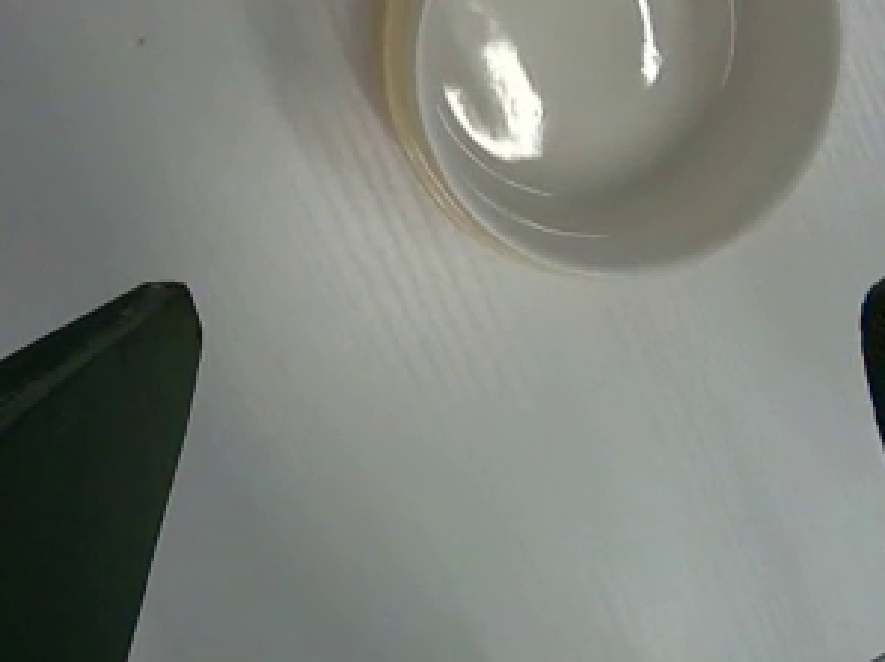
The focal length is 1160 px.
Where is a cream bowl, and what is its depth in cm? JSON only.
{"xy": [610, 13], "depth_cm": 31.5}
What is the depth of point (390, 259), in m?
0.33
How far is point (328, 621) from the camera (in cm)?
34.6
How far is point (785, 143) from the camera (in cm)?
29.7
